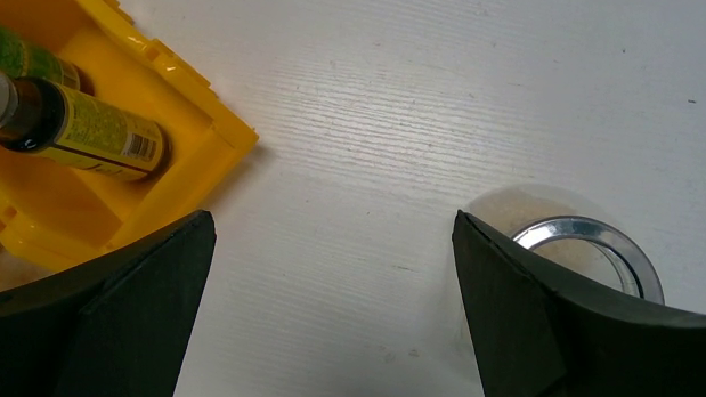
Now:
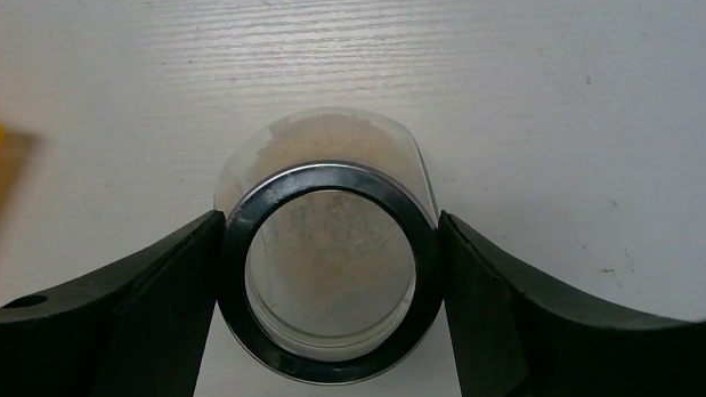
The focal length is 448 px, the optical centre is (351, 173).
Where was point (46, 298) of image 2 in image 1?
on the gripper
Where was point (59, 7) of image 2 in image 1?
[315, 63]
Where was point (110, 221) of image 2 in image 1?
[300, 230]
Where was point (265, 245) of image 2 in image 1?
hidden
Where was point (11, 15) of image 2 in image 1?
[279, 61]
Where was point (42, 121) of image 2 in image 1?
[275, 140]
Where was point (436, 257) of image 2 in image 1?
moved
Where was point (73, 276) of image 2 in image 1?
[256, 266]
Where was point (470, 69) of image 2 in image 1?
[625, 183]
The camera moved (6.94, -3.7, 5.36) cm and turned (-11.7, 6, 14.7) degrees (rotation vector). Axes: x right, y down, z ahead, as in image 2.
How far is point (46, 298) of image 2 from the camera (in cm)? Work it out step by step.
Match in image 1: it moves with the camera, so can't triangulate
Depth ≈ 7.8 cm
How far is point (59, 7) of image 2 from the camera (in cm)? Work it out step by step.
Match in image 1: (315, 63)
Lens distortion: small
Corrected for the turn = (315, 63) rotated by (11.7, -6, -14.7) degrees = (221, -22)
Shift in x = 221 − 59 = 162 px
Pixels from centre = 221 − 351 = -130 px
Depth = (focal length × move right − pixels from centre × move ahead) ÷ shift = (448 × 6.94 − (-130) × 5.36) ÷ 162 = (3109.12 − (-696.8)) ÷ 162 = 3805.92 ÷ 162 = 23.5 cm
